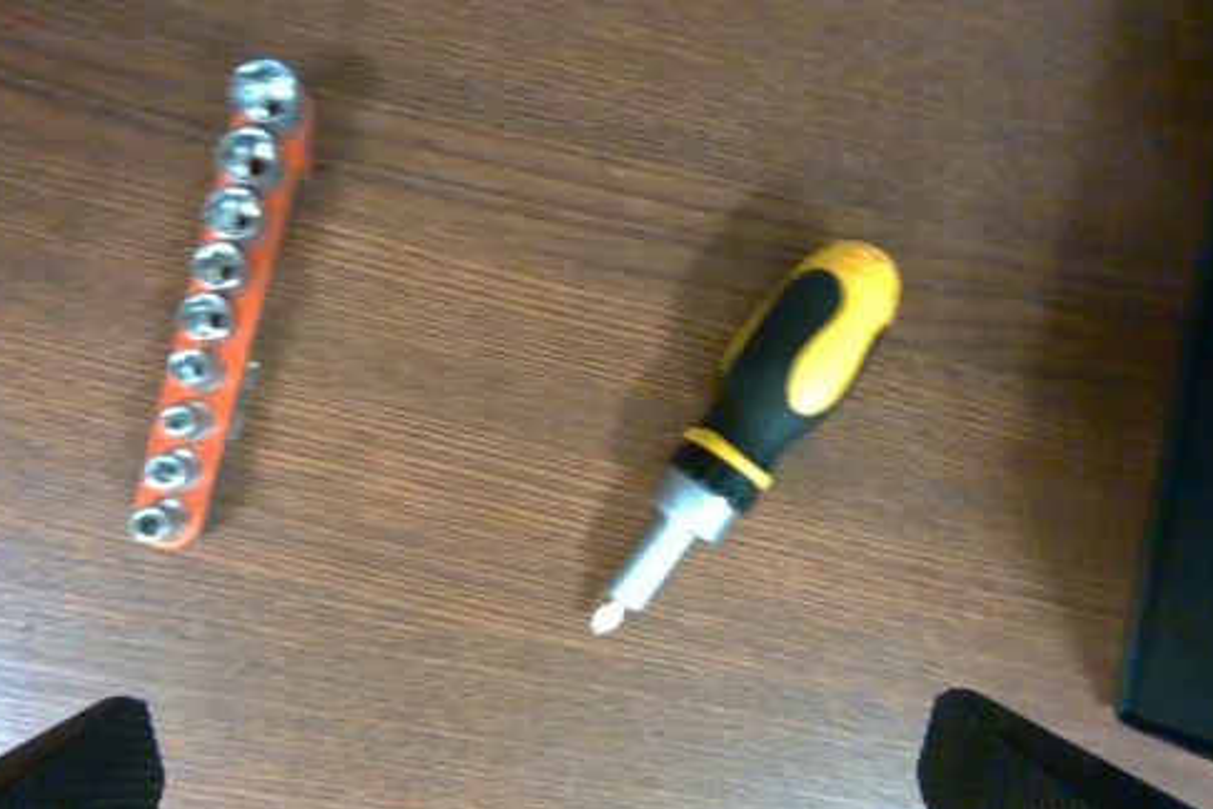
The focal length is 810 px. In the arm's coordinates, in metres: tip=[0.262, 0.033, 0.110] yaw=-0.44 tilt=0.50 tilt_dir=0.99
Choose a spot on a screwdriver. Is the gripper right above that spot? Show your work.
Screwdriver: at (797, 353)
Where the gripper would land: (507, 594)
Gap right in the picture ~ 0.068 m
Gap up in the picture ~ 0.062 m
Picture right, in the arm's axes = (cos(yaw), sin(yaw)) = (cos(-0.44), sin(-0.44)) = (0.905, -0.426)
Picture up, in the arm's axes = (-sin(yaw), cos(yaw)) = (0.426, 0.905)
Move = gap right * picture right + gap up * picture up = 0.068 * (0.905, -0.426) + 0.062 * (0.426, 0.905) = (0.088, 0.027) m
Goal = tip + move = (0.262, 0.033) + (0.088, 0.027) = (0.350, 0.060) m
Distance to move = sqrt(0.088**2 + 0.027**2) = 0.092 m
Lined up (within 0.02 m)? 0.092 >= 0.02, so no
